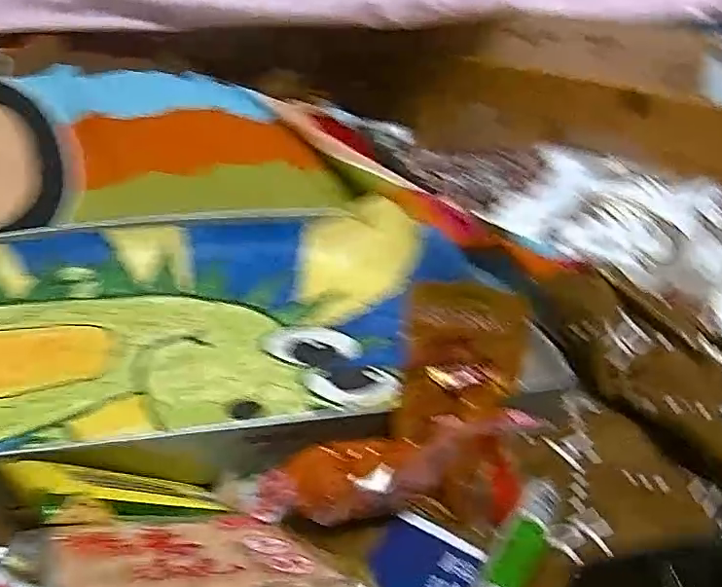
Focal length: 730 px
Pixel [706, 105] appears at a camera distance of 23.1 inches.
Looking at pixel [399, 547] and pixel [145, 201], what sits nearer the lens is pixel [399, 547].
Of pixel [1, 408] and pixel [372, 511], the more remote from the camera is pixel [1, 408].
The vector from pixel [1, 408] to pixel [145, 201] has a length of 9.8 inches.
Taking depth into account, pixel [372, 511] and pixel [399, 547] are 0.7 inches apart.
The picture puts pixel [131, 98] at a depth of 25.5 inches.
